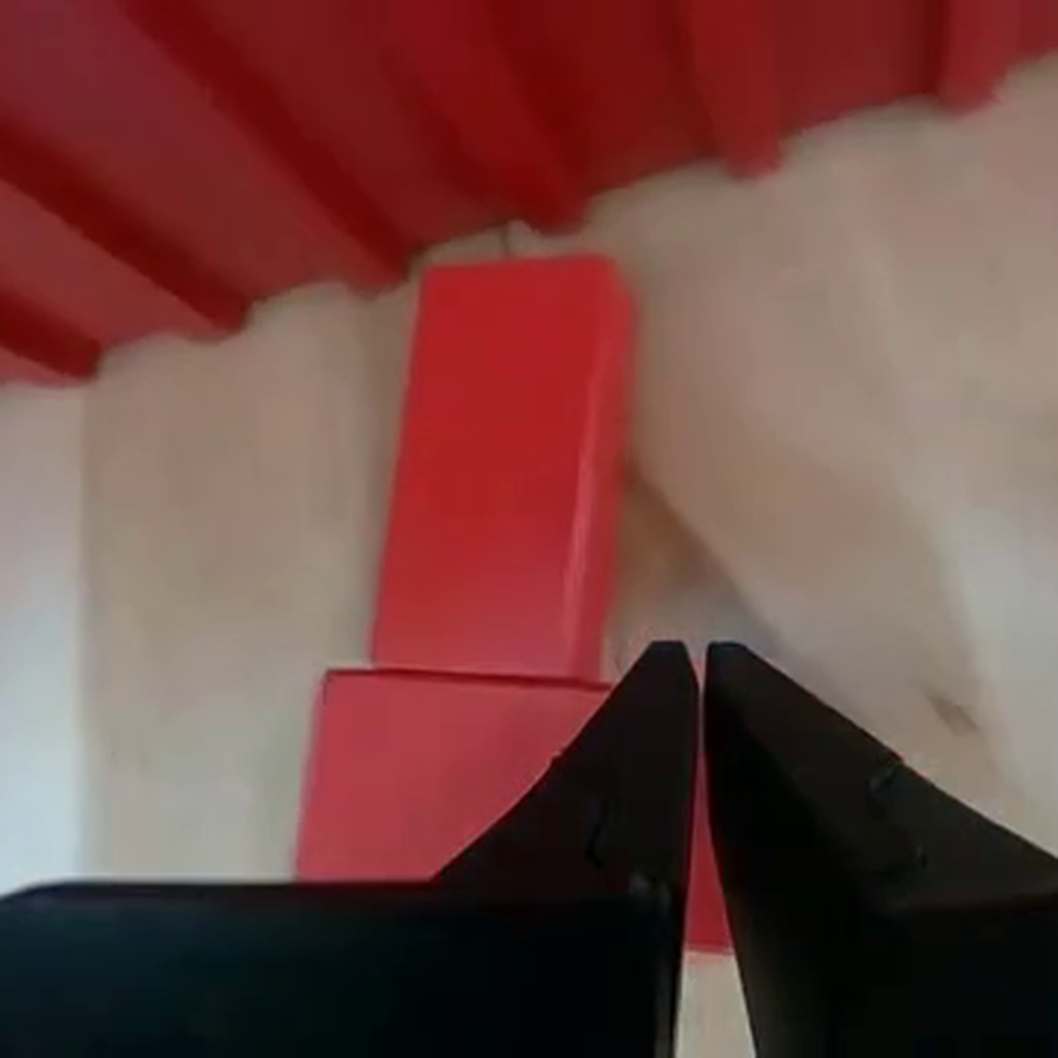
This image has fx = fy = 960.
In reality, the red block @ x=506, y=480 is 3 cm wide.
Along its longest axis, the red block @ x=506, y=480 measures 6 cm.
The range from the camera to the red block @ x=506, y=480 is 13 cm.
